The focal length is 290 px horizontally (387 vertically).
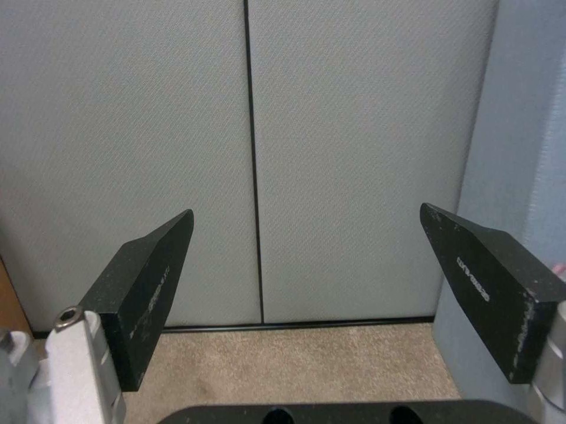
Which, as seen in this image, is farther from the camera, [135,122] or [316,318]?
[316,318]

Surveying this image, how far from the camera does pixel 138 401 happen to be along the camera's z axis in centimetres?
56.2

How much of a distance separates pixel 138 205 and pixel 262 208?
24.8 centimetres

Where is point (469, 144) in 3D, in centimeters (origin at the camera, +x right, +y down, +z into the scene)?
(34.7, -9.5, 53.5)

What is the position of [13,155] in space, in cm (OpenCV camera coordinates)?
(-50.9, -8.1, 53.5)

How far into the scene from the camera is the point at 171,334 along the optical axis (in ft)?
2.248

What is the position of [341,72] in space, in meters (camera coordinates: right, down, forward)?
(0.098, -0.179, 0.489)

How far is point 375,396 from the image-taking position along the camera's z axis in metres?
0.565

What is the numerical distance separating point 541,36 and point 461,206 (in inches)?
9.48

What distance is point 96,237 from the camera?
1.965 feet

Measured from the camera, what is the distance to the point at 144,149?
53.3 cm

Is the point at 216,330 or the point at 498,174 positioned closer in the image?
the point at 498,174

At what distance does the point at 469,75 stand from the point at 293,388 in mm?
547

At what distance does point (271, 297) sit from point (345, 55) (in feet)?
1.335

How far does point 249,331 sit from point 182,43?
0.483 meters

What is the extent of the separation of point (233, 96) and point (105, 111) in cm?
23.0

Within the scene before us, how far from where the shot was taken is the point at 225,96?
50.1 cm

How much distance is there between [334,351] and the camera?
64.5 cm

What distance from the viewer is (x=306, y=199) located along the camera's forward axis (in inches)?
22.34

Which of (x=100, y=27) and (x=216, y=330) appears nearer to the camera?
(x=100, y=27)

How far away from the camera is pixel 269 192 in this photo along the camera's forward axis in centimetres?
56.1
